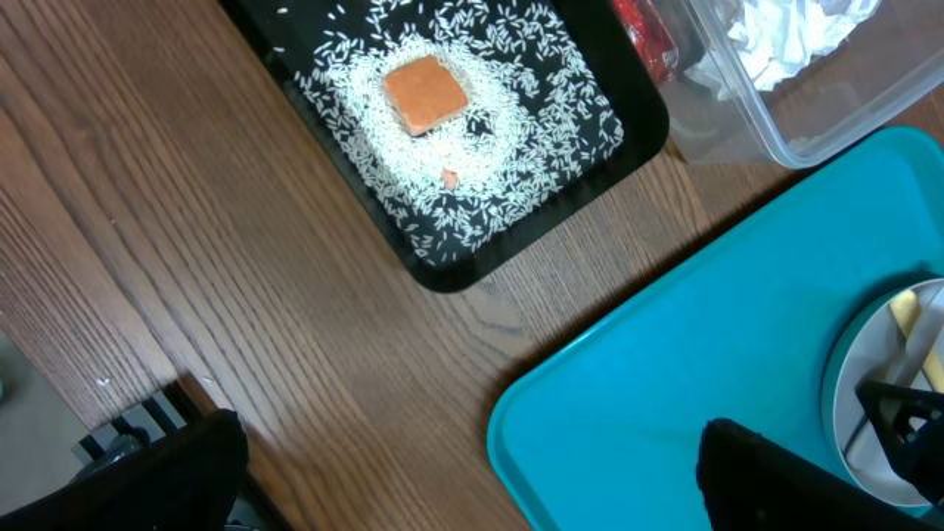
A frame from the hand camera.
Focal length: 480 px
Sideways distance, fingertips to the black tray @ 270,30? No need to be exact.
12 cm to the left
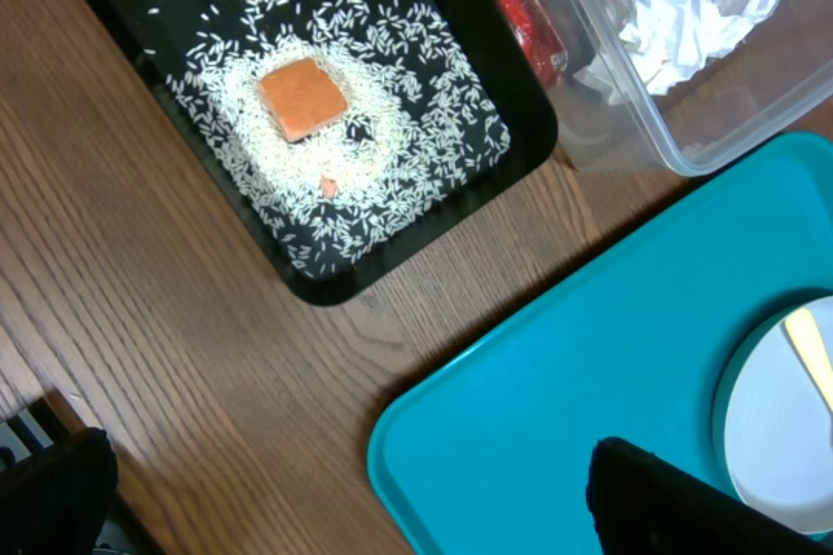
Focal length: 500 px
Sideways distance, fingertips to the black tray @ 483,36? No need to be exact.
8 cm to the right
